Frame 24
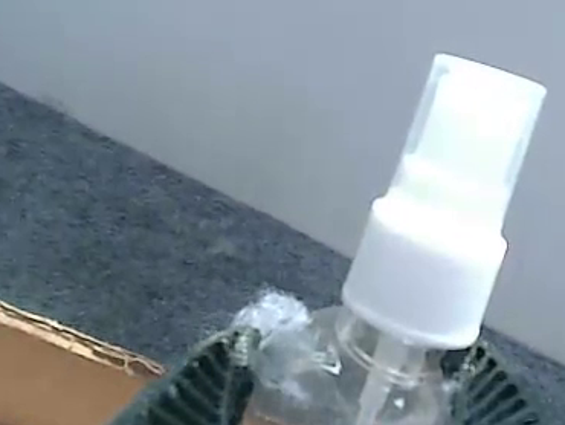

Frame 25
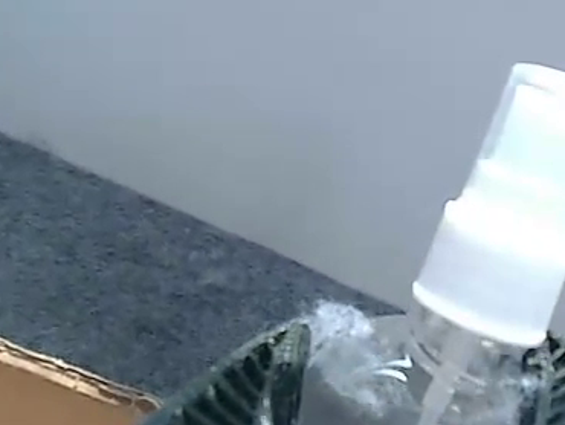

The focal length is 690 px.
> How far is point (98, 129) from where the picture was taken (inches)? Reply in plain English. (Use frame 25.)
Point (98, 129) sits about 11.7 inches away.
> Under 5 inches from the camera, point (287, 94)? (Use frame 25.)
no
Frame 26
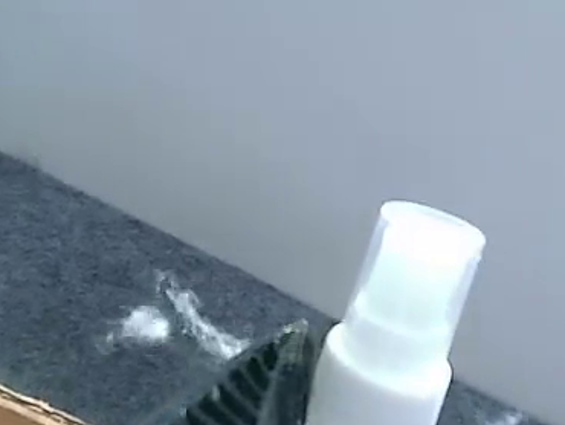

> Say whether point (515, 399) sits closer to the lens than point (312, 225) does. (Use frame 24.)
yes
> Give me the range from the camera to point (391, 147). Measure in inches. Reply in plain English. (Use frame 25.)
Approximately 10.3 inches.
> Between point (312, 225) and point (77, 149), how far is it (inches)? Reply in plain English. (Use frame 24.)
I'd say 4.0 inches.
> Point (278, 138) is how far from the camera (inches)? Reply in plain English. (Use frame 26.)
I'd say 11.0 inches.
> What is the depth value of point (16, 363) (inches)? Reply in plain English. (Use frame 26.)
Looks like 9.4 inches.
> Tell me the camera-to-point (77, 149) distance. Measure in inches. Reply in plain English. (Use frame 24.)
I'd say 11.6 inches.
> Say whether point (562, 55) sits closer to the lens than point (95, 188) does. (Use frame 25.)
yes
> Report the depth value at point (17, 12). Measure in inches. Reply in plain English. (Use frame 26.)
Its depth is about 11.5 inches.
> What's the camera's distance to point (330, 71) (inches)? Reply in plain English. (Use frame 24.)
About 10.3 inches from the camera.
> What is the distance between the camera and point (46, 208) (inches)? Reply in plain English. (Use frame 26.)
It's roughly 12.0 inches from the lens.
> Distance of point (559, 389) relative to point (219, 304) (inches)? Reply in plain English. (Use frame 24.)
Roughly 5.6 inches in a straight line.
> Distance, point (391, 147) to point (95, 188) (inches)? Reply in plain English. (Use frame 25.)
The distance is about 4.9 inches.
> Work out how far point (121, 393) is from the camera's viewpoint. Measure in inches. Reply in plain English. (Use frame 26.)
9.5 inches from the camera.
